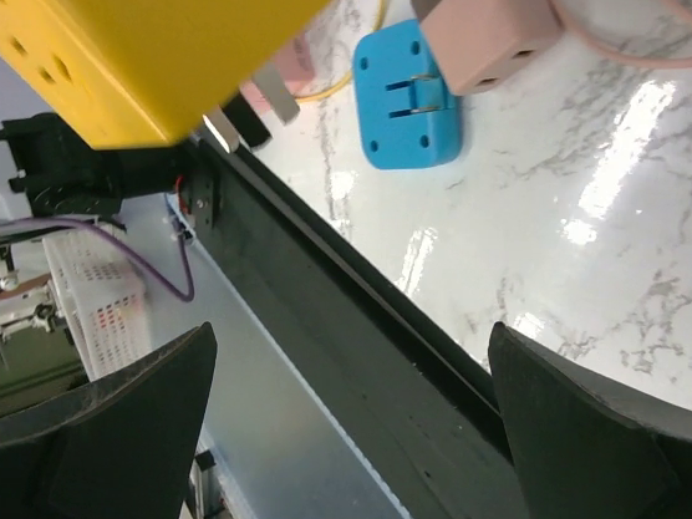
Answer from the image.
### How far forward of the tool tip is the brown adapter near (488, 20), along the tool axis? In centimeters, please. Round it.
Close to 9 centimeters.

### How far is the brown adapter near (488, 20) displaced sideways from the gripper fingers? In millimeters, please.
For the brown adapter near (488, 20): 48 millimeters to the right.

